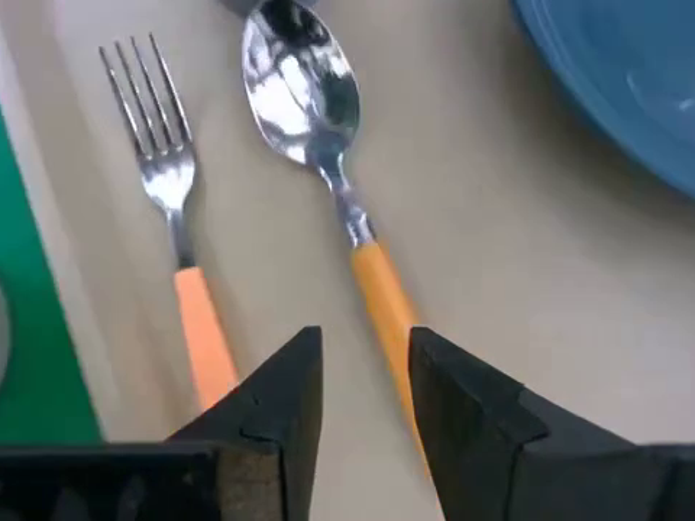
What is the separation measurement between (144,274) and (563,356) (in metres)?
0.176

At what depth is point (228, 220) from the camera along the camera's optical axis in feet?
0.626

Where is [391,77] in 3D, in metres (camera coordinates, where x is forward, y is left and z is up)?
(0.204, -0.019, 0.079)

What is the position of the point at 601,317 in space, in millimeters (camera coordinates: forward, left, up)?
(201, -106, -24)

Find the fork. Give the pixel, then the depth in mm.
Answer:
(165, 159), 190 mm

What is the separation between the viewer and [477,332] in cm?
19.5

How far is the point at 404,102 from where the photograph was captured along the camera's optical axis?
8.02 inches

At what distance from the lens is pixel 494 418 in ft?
0.214

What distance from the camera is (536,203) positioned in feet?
0.672

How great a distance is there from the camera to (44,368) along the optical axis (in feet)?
0.602

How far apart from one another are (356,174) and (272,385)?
13.9 cm

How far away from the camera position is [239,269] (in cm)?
18.8

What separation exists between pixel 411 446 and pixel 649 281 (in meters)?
0.124

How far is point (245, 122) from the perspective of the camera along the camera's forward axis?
197mm

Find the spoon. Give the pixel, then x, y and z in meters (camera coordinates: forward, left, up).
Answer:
(301,87), at (0.196, 0.019, 0.073)

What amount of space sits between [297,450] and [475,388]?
0.029m
